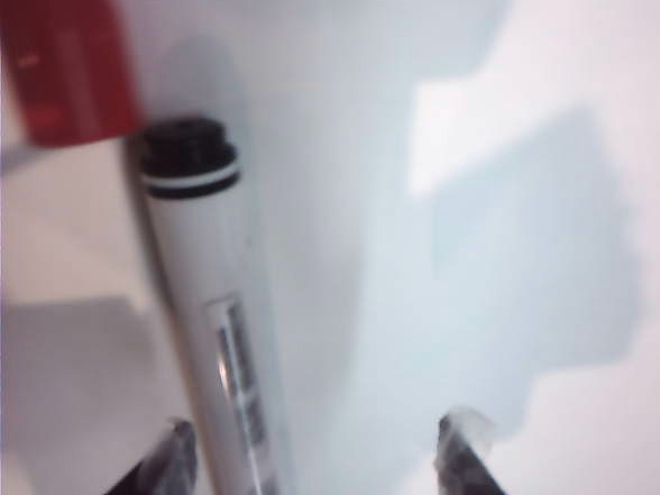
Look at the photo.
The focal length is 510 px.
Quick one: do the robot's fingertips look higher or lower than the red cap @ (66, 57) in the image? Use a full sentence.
In the image, the robot's fingertips appear lower than the red cap @ (66, 57).
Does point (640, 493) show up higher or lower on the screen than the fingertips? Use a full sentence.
In the image, point (640, 493) appears lower than the fingertips.
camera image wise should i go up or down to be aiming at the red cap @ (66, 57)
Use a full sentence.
In image space, the end effector points at the red cap @ (66, 57) after moving up.
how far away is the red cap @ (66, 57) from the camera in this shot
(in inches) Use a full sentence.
In camera coordinates, the red cap @ (66, 57) has a depth of 2.9 inches.
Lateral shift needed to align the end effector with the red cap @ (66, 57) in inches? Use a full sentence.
In the left-right direction, the red cap @ (66, 57) is displaced from the claw by 1.3 inches left.
